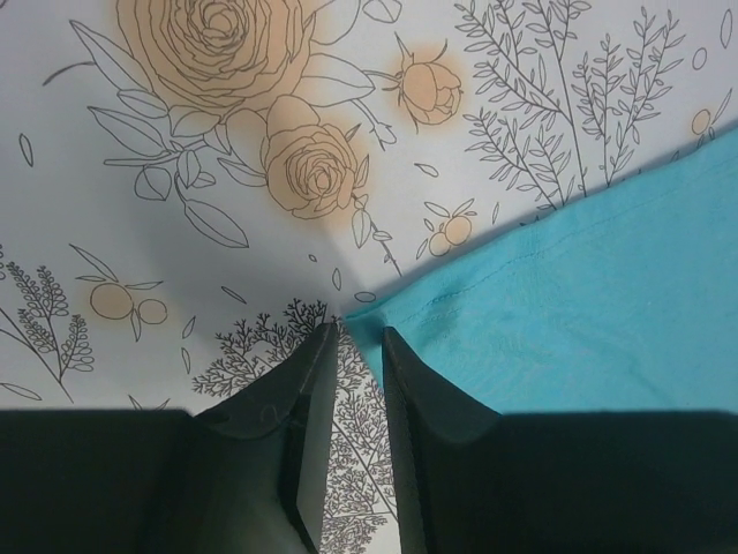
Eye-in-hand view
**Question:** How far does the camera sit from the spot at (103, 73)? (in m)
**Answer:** 0.102 metres

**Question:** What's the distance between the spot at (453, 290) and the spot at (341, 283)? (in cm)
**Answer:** 4.1 centimetres

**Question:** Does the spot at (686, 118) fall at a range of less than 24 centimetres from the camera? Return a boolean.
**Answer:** true

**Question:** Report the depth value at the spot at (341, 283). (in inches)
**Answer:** 5.7 inches

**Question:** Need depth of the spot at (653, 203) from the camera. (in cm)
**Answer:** 16.8 centimetres

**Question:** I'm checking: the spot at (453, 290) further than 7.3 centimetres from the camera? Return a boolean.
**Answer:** true

